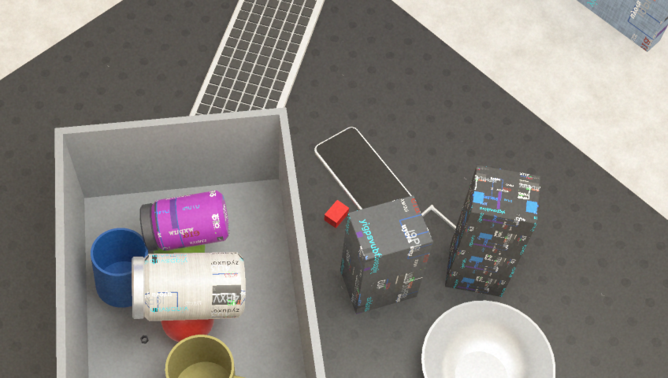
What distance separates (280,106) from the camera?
1.51m

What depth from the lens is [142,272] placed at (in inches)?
47.03

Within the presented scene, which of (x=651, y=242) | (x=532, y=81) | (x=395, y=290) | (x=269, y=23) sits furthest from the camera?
(x=532, y=81)

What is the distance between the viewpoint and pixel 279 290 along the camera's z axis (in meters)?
1.37

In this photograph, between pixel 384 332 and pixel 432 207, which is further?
pixel 432 207

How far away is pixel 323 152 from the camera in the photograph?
148.4 cm

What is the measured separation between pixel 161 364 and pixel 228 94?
429 mm

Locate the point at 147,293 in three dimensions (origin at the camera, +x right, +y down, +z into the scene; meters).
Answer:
(-0.221, 0.124, 1.189)

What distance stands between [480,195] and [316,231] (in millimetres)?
296

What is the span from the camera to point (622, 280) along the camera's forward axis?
1411 millimetres

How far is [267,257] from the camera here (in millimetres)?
1398

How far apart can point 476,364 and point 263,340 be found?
0.936ft

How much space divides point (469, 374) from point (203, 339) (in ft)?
1.17

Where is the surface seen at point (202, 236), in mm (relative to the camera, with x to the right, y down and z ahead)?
(-165, 60, 1258)

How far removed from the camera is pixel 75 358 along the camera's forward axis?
120.4 centimetres

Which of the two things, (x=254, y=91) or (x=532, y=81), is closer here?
(x=254, y=91)

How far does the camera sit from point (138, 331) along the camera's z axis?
133.4cm
